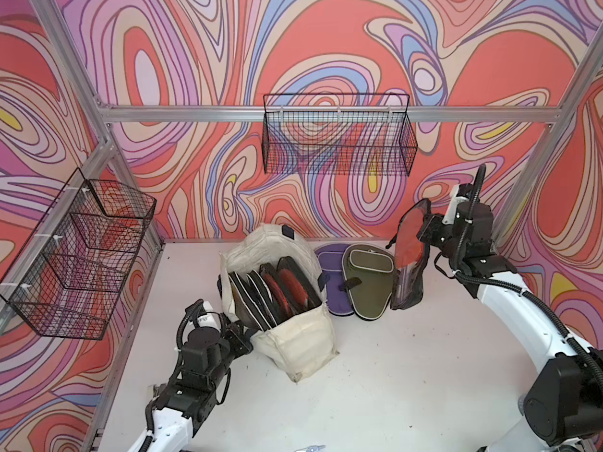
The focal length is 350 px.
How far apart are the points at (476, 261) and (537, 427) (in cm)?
27.2
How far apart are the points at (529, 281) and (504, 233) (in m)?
0.21
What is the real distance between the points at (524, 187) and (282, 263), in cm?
77.8
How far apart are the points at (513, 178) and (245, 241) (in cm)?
84.3
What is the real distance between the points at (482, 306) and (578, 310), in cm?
23.3
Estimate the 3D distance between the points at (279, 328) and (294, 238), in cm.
25.9
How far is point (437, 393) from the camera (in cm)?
91.0
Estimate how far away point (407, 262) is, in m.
0.90
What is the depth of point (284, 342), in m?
0.76
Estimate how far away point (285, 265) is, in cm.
96.1
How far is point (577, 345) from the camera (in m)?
0.46
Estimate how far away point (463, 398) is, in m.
0.92
